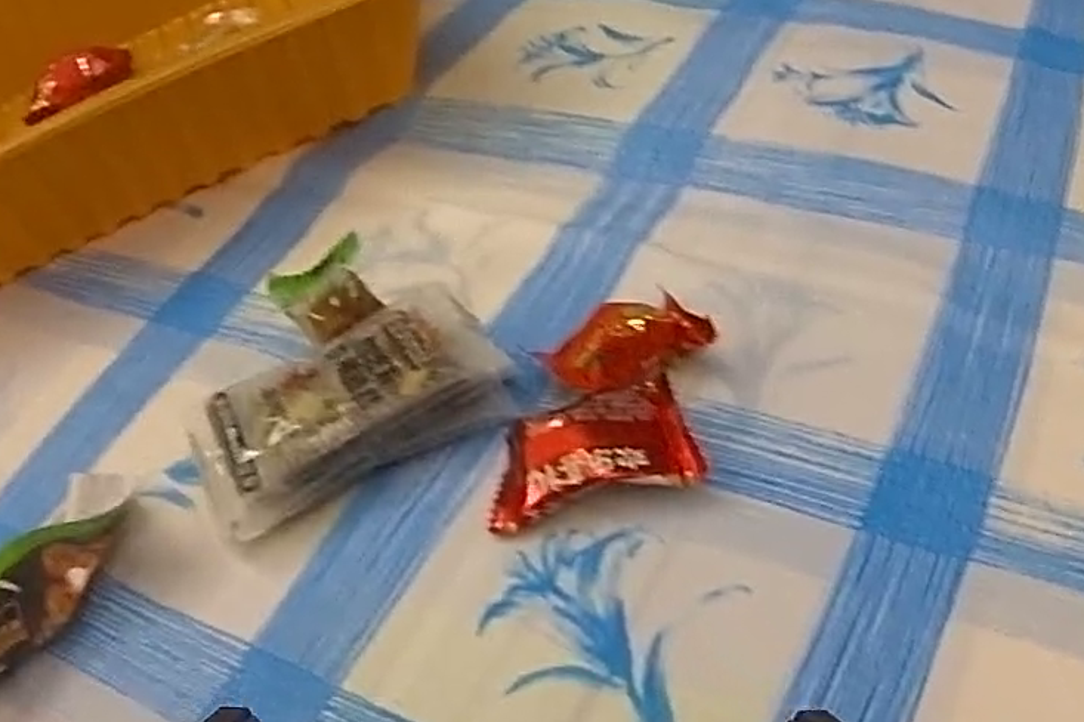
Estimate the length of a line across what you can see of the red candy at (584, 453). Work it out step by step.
Real size ≈ 4.7 cm
Opposite edges: (503, 477), (687, 425)
Size in the image = √((687 − 503)² + (477 − 425)²) = 191 px
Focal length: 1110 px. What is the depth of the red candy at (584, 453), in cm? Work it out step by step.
Depth = focal length × real size / size in the image = 1110 × 4.7 / 191 = 27.3 cm
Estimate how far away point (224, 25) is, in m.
0.462
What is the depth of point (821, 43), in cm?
38.9
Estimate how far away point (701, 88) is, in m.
0.381
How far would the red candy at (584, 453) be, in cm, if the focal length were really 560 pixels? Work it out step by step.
Depth = focal length × real size / size in the image = 560 × 4.7 / 191 = 13.8 cm
